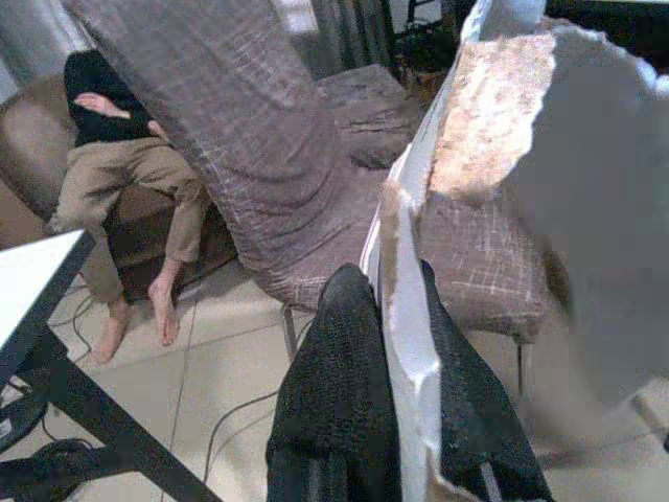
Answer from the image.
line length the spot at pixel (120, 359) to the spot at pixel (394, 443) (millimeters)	1399
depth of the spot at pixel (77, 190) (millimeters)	1207
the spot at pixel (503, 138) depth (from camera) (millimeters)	80
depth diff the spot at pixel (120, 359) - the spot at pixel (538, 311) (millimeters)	684
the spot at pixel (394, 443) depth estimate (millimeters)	60
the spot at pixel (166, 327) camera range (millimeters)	1258
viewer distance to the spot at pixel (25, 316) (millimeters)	306
